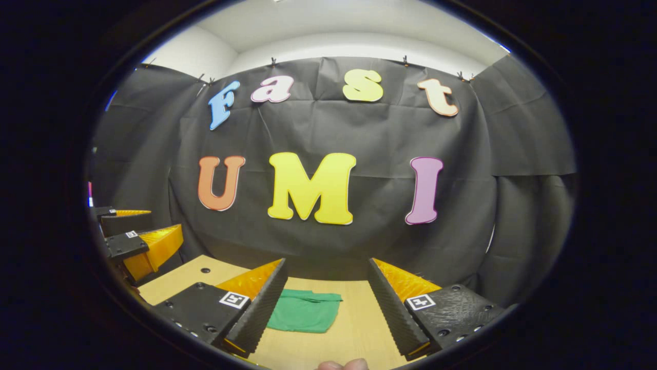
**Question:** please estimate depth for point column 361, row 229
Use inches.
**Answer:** 25 inches

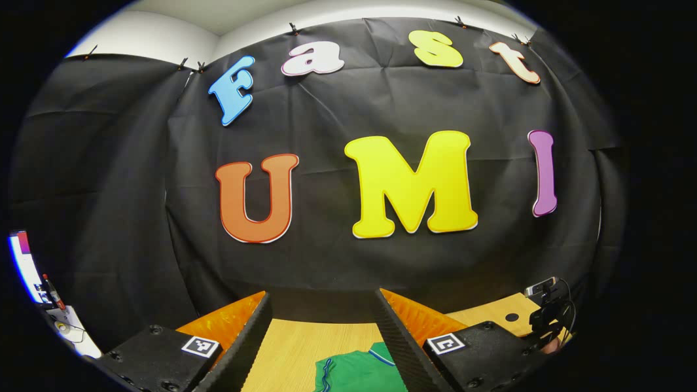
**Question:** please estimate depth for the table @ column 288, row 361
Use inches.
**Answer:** 14 inches

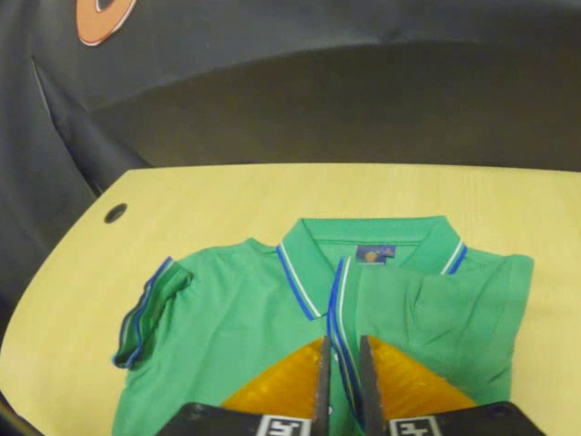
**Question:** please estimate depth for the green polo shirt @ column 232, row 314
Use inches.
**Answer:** 10 inches

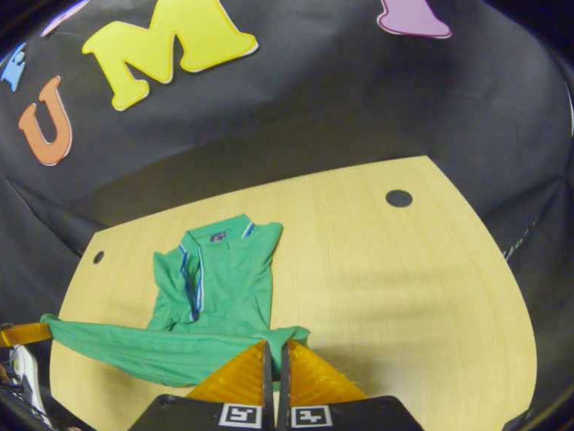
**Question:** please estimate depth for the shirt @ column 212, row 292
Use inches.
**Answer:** 15 inches

